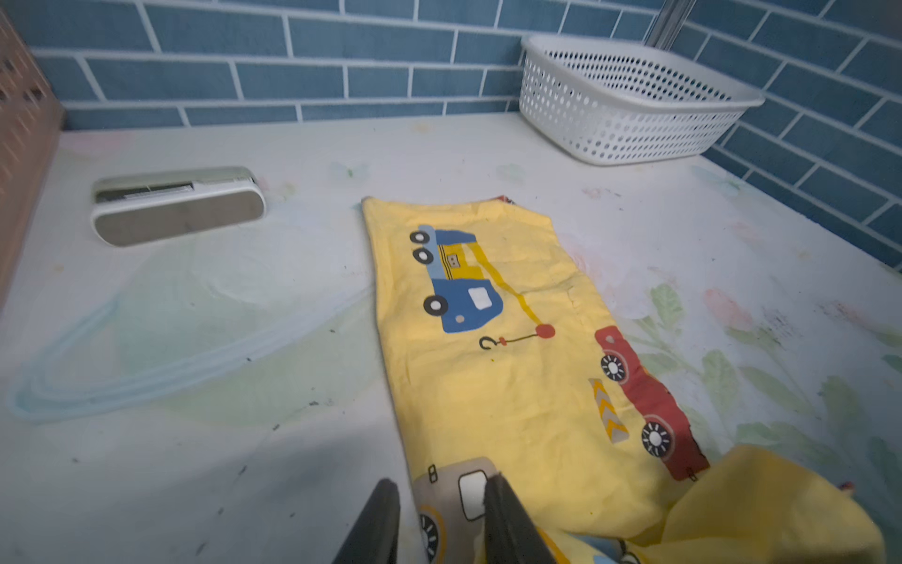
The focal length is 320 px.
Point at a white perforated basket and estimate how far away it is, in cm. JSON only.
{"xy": [649, 118], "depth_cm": 37.7}
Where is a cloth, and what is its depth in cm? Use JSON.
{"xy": [524, 390], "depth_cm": 19.3}
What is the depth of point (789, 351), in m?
0.269
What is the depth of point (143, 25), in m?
0.295
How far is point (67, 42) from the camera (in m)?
0.281
